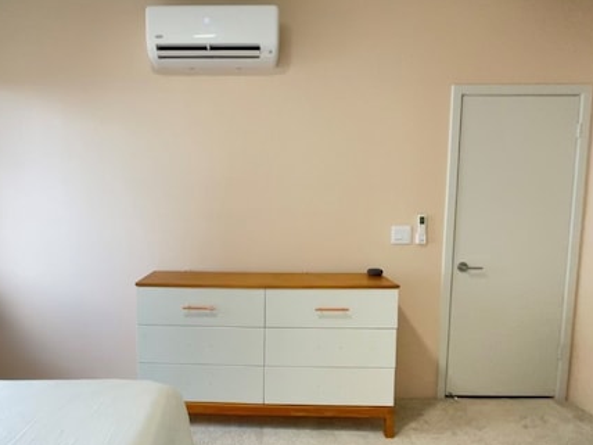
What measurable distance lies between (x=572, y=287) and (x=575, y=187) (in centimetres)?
65

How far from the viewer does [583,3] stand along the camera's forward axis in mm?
2730

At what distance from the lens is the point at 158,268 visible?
2542mm

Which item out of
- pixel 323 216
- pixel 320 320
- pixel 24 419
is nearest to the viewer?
pixel 24 419

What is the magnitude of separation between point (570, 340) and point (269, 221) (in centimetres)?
217

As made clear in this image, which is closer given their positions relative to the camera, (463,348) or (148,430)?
(148,430)

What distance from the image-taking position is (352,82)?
2612mm

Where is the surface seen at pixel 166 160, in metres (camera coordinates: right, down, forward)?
(-0.88, -0.41, 2.51)

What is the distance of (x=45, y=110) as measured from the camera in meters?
2.40

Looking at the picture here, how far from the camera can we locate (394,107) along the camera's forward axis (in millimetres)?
2648

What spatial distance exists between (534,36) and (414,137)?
3.10 ft

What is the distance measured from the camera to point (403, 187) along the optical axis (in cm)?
268

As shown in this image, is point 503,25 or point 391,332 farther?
point 503,25

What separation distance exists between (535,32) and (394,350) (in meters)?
2.17

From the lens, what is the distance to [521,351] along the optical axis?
9.19 feet

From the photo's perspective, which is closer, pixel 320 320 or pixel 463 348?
pixel 320 320

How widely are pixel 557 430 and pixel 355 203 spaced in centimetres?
181

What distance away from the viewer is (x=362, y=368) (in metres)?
2.24

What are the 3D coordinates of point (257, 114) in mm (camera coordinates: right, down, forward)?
(-276, -705, 2558)

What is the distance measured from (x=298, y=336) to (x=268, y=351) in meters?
0.20

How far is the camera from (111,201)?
2.48 metres

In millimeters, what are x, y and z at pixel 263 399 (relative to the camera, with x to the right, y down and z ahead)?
(-201, 1045, 2211)

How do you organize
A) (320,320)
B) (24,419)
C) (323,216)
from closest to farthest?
1. (24,419)
2. (320,320)
3. (323,216)
